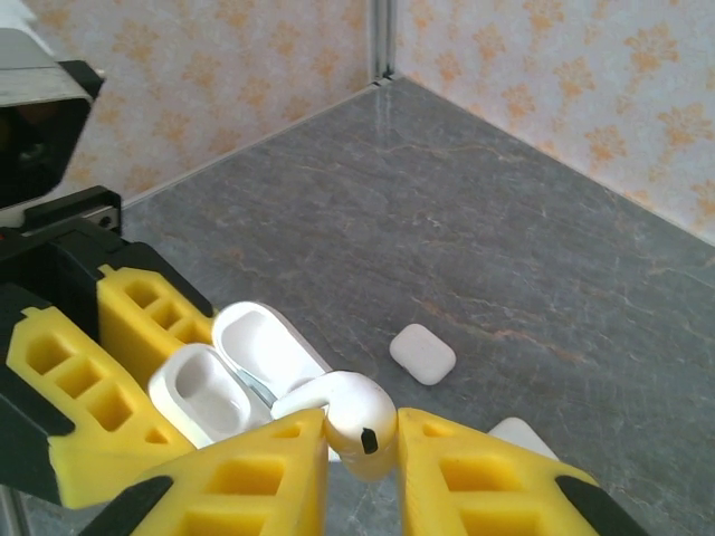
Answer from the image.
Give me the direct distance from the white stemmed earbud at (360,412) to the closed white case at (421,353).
33.6 cm

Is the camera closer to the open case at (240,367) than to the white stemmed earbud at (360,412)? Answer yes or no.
no

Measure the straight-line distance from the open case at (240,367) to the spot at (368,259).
38.3 cm

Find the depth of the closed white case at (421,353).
41.1 cm

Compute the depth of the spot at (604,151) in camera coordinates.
57.9 cm

